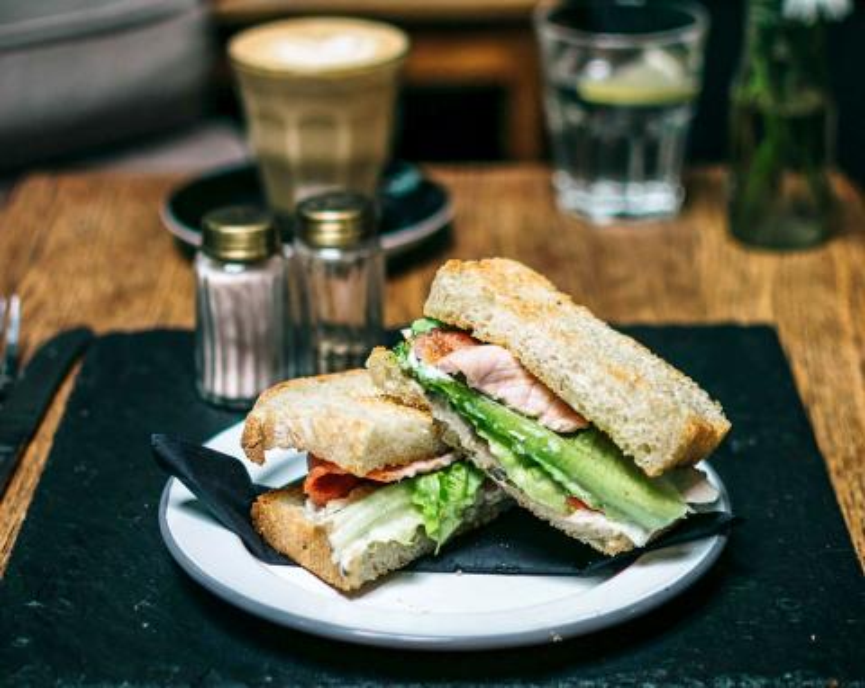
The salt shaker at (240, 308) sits 36.6 inches from the camera.
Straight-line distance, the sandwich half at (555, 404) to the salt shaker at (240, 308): 7.9 inches.
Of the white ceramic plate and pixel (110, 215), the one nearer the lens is the white ceramic plate.
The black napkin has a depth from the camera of 30.4 inches.
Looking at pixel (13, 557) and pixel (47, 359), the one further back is pixel (47, 359).
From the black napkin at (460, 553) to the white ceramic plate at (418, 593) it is 1.1 inches.
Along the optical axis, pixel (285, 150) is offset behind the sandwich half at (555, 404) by 11.7 inches.
